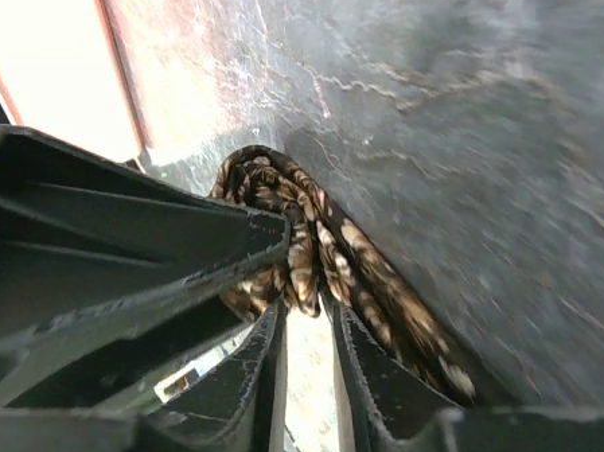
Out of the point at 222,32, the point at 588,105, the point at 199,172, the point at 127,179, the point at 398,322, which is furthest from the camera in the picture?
the point at 199,172

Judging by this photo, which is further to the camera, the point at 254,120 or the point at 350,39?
the point at 254,120

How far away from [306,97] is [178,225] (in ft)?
0.162

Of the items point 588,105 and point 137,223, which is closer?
point 588,105

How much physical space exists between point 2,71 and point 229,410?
35.5 centimetres

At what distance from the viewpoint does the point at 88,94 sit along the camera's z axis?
0.395 metres

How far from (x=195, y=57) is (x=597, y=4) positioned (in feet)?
0.591

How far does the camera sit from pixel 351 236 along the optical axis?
5.50 inches

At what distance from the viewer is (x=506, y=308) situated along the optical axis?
96mm

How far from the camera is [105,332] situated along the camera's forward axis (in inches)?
4.87

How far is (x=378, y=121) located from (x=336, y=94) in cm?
1.7

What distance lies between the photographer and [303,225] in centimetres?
15.8

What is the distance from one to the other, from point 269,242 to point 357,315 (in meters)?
0.033

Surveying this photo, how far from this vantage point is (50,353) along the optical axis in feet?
0.377

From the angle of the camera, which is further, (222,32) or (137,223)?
(222,32)

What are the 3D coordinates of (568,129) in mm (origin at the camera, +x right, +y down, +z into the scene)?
(36, -13, 70)

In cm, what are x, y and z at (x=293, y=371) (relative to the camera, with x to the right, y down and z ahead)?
(-0.4, 7.7, 27.6)

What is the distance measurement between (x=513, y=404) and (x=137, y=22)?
0.271 meters

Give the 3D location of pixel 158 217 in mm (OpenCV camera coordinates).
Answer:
(-40, -2, 148)

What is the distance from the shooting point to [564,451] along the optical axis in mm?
31

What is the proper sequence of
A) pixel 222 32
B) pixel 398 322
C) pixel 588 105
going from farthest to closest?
pixel 222 32 > pixel 398 322 > pixel 588 105

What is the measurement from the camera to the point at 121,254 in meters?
0.136

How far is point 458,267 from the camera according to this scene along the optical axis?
0.346ft
